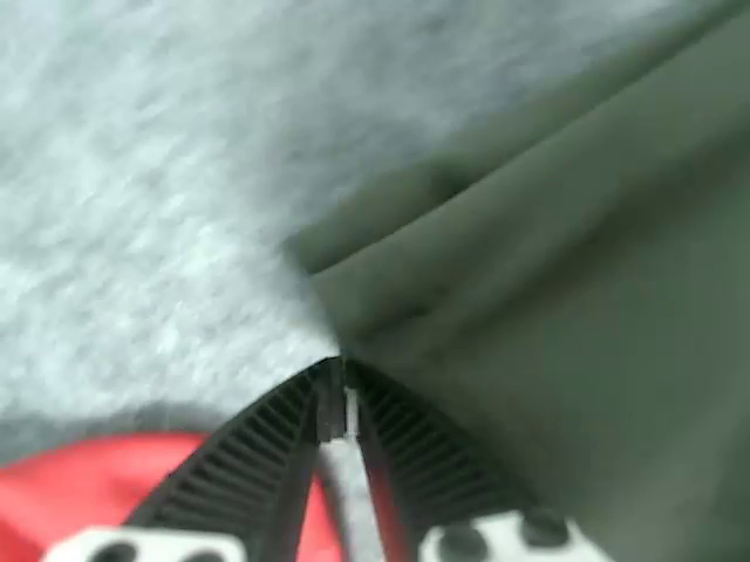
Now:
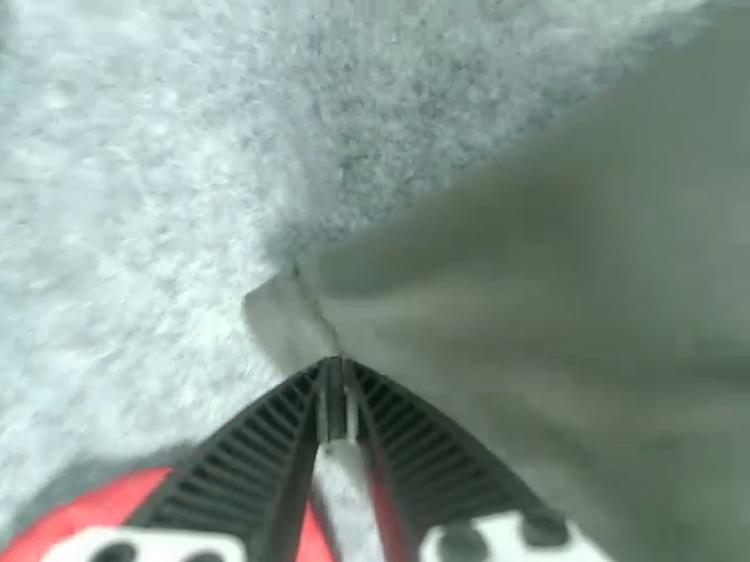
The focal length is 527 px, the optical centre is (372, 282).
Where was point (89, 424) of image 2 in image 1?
[31, 370]
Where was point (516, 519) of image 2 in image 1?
on the gripper
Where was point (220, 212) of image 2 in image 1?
[237, 80]
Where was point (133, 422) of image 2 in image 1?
[91, 372]
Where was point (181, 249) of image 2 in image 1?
[174, 133]
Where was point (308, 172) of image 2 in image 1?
[374, 29]
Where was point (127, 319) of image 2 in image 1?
[90, 229]
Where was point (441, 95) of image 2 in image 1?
out of view
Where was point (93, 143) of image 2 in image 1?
out of view
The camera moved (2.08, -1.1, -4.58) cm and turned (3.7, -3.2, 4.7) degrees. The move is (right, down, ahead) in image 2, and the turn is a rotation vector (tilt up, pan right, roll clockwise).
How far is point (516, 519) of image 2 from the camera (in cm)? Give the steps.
Match in image 1: it moves with the camera, so can't triangulate
Depth by eye ≈ 7.7 cm
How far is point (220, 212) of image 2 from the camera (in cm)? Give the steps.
Match in image 1: (237, 80)
Lens distortion: small
With the camera's turn undone = (237, 80) rotated by (-3.7, 3.2, -4.7) degrees = (256, 131)
Parallax in y = 131 - 212 = -81 px
Pixels from centre = 131 - 282 = -151 px
Depth = (focal length * move down - pixels from centre * move ahead) / parallax = (527 * (-1.1) - (-151) * (-4.58)) / (-81) = (-579.7 - 691.58) / (-81) = -1271.28 / (-81) = 15.7 cm
